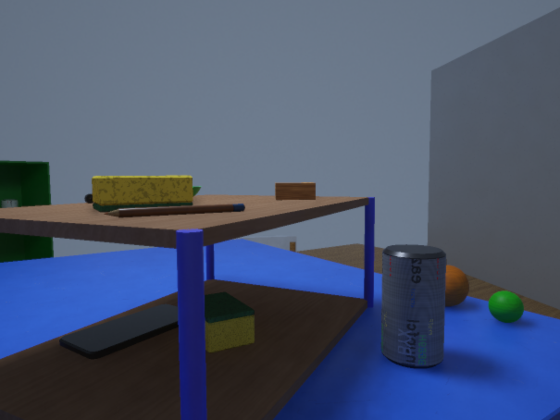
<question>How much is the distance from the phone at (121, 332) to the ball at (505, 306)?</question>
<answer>0.493 m</answer>
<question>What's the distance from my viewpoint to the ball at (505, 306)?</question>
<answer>0.538 m</answer>
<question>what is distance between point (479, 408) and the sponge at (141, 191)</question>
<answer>0.357 m</answer>
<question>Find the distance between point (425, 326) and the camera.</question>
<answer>0.415 m</answer>
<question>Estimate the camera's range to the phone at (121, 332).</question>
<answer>0.473 m</answer>
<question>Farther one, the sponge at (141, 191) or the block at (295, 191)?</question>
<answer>The block</answer>
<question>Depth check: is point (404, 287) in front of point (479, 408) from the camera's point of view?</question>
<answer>Nope</answer>
